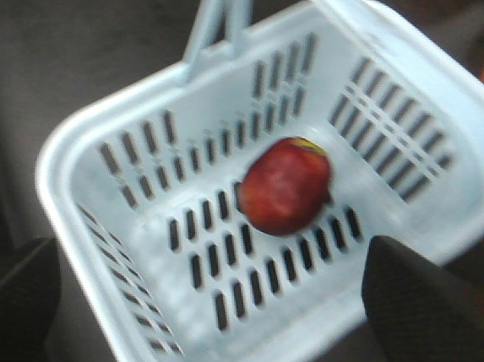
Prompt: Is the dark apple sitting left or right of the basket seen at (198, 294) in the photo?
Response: right

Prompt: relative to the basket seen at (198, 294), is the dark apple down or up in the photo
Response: up

